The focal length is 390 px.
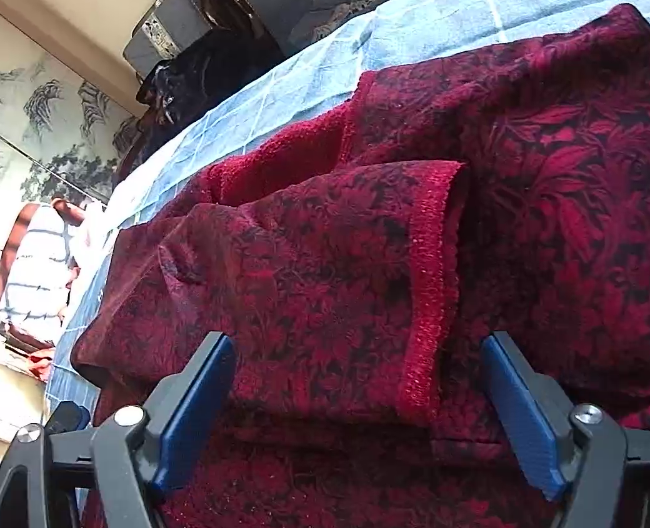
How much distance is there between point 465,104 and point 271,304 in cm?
11.6

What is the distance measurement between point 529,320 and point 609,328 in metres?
0.03

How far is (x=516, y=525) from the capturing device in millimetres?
86

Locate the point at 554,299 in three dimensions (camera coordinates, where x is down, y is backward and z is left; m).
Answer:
(0.012, -0.102, -0.069)

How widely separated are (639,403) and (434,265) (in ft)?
0.26

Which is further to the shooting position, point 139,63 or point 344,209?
point 139,63

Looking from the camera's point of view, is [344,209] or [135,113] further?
[135,113]

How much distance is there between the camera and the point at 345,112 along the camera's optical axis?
22.5cm

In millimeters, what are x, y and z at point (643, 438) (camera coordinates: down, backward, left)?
(42, -59, -71)

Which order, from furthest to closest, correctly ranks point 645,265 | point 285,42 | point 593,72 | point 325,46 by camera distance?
point 285,42 > point 325,46 > point 593,72 > point 645,265

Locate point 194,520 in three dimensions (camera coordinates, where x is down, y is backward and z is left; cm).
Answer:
(14.8, -17.8, 7.8)

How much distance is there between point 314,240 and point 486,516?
12.2cm

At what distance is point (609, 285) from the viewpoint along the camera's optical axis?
88 millimetres

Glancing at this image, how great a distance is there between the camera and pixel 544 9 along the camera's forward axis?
0.18 metres

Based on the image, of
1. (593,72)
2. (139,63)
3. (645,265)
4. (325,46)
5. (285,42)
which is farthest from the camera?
(139,63)

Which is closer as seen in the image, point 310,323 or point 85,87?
point 310,323

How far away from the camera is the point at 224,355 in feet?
0.37

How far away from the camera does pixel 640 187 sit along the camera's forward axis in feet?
0.29

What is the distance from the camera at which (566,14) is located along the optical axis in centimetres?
16.6

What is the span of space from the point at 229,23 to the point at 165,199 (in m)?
1.06

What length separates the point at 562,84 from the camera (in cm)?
11.3

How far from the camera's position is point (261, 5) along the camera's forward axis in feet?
3.51

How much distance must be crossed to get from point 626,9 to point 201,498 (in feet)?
1.04
